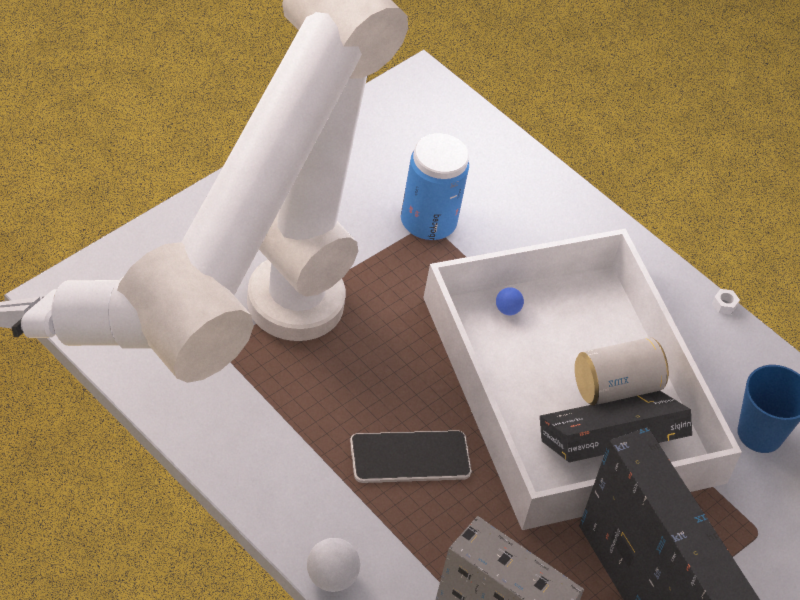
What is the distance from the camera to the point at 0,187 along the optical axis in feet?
12.906

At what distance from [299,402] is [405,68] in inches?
26.84

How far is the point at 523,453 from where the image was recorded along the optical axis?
2503 millimetres

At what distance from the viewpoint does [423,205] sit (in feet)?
8.755

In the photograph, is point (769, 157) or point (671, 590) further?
point (769, 157)

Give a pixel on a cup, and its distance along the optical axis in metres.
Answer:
(769,408), 2.579 metres

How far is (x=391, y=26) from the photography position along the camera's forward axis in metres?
2.200

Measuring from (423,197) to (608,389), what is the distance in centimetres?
39.6

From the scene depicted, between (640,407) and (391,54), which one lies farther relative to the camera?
(640,407)

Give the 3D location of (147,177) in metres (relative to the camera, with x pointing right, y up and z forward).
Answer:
(-0.542, 0.263, 4.000)

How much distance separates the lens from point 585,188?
2.832m

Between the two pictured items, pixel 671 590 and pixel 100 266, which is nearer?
pixel 671 590

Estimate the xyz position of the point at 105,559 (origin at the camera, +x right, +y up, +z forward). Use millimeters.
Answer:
(-537, -473, 3400)

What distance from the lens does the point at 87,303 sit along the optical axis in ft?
6.618

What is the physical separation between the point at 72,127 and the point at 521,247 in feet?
5.599

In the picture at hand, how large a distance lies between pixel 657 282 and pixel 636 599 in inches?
22.14

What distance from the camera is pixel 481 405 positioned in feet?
8.190

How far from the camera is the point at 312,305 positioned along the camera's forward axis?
2.574m
